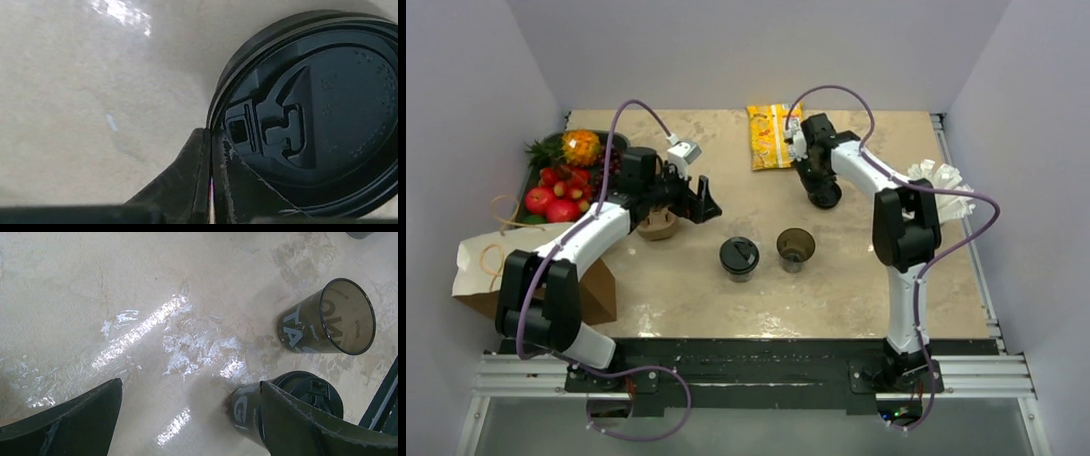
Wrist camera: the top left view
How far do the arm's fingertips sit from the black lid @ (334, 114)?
The gap is 5.8 cm.
